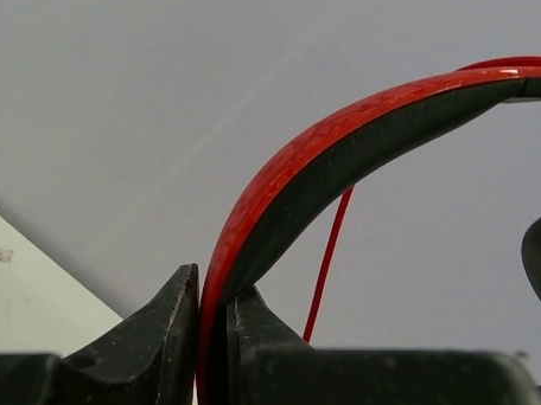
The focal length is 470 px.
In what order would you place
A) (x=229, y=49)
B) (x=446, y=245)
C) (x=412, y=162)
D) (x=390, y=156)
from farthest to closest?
1. (x=446, y=245)
2. (x=412, y=162)
3. (x=229, y=49)
4. (x=390, y=156)

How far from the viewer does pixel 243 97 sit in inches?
20.26

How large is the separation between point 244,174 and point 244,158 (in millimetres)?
21

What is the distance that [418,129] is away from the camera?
0.117 metres

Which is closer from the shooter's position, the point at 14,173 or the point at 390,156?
the point at 390,156

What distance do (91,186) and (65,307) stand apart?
0.171 m

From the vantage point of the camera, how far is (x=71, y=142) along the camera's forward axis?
561 mm

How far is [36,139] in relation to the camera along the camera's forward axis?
0.564 metres

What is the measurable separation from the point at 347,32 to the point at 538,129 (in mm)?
220

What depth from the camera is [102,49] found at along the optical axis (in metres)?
0.506

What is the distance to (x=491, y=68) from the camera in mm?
120

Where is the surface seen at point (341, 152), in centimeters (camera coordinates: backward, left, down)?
(-11.4, -1.7, -1.2)

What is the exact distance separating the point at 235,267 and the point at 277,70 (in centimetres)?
41.5

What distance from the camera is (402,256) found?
57.9cm

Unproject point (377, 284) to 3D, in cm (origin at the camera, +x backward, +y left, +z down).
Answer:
(-60.1, -13.6, 10.6)

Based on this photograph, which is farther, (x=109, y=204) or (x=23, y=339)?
(x=109, y=204)

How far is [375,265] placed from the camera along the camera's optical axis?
589 millimetres
